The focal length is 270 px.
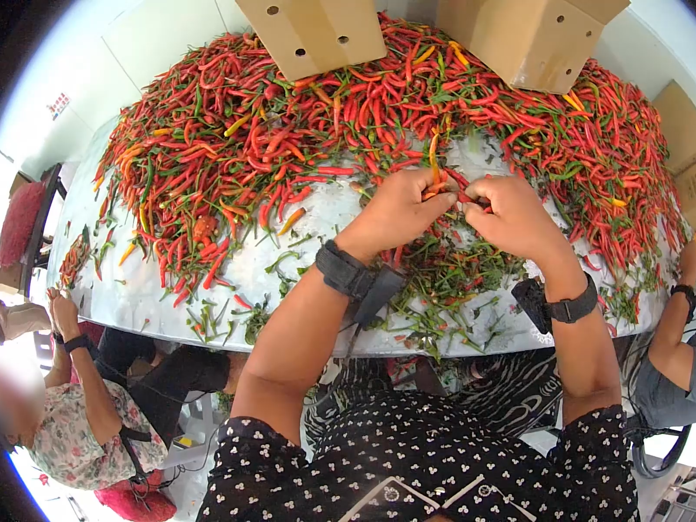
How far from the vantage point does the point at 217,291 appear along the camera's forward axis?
0.349 meters

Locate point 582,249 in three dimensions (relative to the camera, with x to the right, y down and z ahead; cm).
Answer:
(38.7, -2.6, 31.7)

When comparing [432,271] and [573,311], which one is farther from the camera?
[432,271]

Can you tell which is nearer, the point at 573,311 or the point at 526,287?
the point at 573,311

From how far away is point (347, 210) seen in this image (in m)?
0.362

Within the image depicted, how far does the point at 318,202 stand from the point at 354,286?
5.84 inches

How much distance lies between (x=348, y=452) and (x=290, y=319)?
0.482ft

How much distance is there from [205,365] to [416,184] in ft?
2.475

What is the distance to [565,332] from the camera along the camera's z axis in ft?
0.677

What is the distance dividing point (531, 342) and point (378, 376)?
297mm

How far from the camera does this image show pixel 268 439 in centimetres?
19.1

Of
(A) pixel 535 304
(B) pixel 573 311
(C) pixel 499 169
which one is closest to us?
(B) pixel 573 311

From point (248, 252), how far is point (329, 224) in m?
0.121

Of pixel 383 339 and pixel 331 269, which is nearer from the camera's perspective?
pixel 331 269

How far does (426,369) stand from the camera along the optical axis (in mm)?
941

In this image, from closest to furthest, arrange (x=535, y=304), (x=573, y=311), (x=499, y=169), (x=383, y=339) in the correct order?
(x=573, y=311)
(x=535, y=304)
(x=383, y=339)
(x=499, y=169)

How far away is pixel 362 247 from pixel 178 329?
312mm

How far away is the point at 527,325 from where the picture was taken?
0.302m

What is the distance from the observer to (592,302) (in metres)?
0.181

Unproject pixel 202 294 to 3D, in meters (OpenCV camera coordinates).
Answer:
(-0.216, 0.045, 0.351)

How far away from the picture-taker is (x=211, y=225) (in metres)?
0.363

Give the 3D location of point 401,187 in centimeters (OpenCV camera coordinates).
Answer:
(5.0, -7.2, 25.0)

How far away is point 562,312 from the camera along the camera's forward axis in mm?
202
